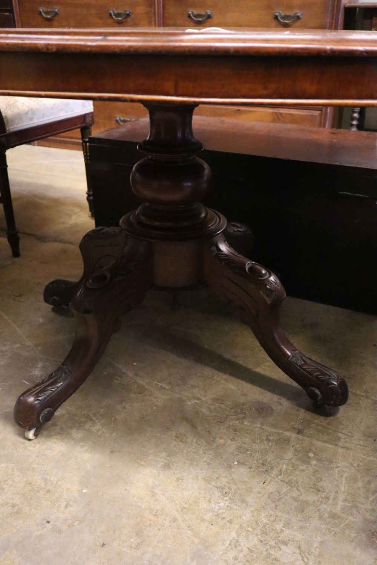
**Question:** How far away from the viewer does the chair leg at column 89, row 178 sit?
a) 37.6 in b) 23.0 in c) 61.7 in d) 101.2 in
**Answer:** d

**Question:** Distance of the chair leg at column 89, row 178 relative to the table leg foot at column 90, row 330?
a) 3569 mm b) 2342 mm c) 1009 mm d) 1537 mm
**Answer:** c

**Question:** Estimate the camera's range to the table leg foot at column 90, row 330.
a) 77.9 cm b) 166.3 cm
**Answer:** b

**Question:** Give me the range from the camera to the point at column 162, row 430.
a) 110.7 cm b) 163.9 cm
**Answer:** b

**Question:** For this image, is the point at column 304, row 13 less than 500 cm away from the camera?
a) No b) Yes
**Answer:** b

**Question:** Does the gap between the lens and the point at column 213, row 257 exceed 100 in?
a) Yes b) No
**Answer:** b

